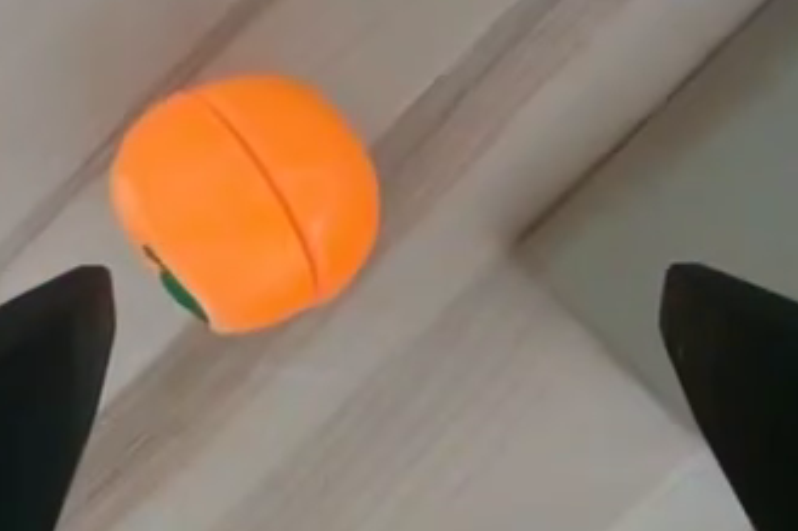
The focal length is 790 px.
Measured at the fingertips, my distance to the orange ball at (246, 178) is 4.8 cm.
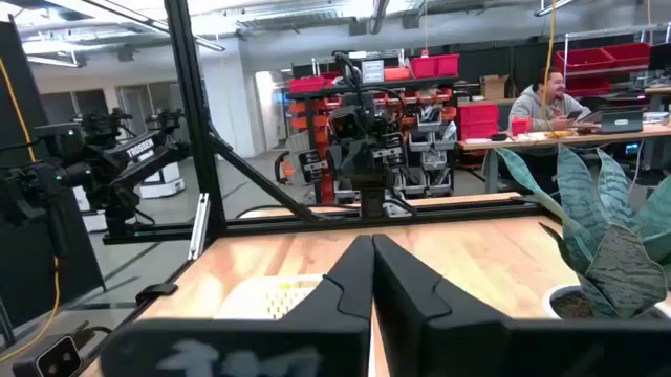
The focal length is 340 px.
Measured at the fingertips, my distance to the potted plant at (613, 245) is 21.6 cm.
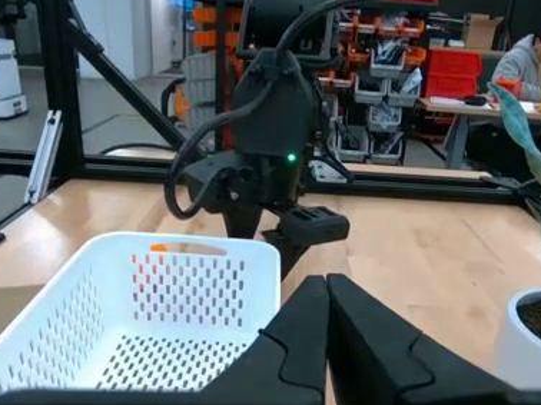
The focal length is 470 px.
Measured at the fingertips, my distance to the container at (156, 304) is 29.2 cm.
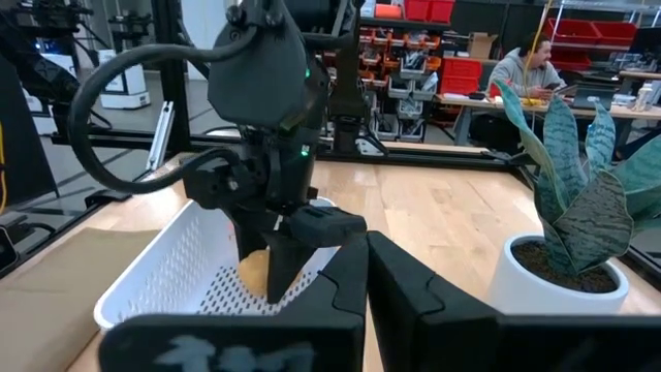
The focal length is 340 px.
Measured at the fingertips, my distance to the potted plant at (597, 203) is 20.2 cm.
